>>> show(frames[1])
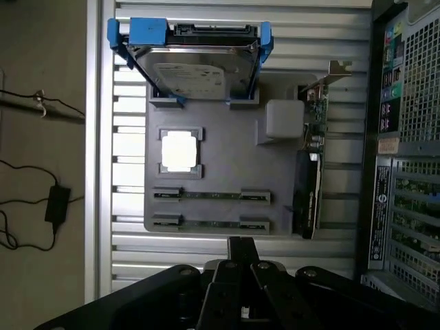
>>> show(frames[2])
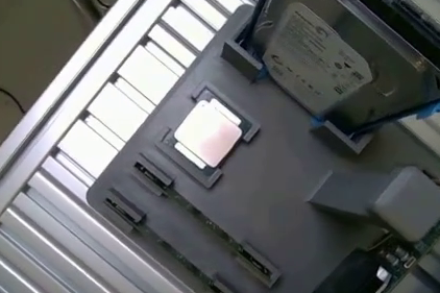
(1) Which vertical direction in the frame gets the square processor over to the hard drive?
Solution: up
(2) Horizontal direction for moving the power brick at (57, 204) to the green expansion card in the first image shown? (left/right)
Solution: right
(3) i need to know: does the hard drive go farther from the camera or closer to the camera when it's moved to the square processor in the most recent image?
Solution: farther
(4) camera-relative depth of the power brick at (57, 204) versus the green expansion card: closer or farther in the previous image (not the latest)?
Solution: farther
